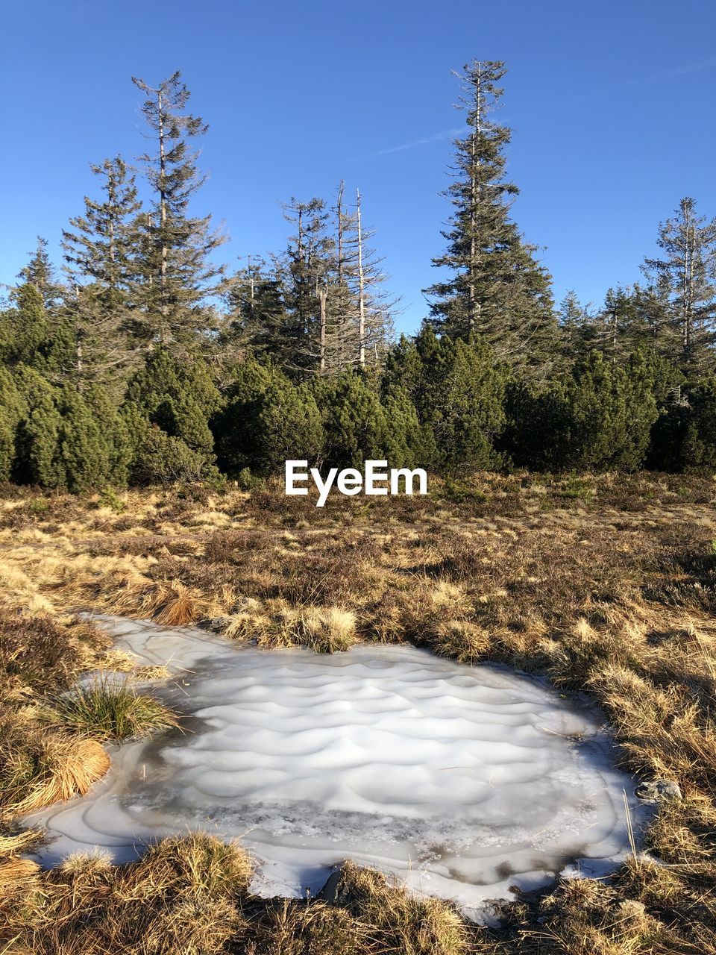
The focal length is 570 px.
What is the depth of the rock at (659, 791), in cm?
335.4
